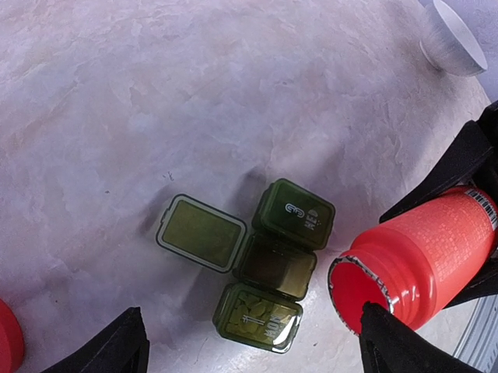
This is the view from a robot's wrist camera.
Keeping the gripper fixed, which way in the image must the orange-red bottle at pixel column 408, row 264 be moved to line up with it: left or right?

left

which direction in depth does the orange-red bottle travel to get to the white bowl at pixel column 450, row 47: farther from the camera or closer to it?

farther

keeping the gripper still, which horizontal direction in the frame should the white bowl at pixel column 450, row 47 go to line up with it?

left

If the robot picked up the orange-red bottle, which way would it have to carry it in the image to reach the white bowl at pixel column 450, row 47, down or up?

up

